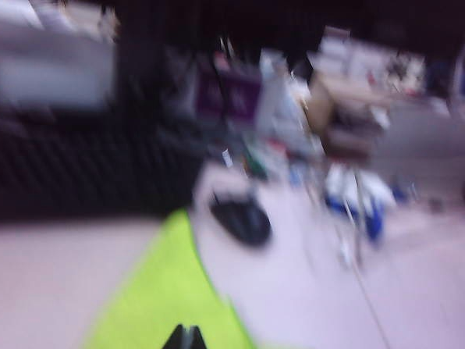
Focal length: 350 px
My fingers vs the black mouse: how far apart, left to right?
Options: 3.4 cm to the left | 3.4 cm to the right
3.4 cm to the right
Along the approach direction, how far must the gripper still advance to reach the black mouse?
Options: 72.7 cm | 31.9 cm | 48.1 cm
31.9 cm
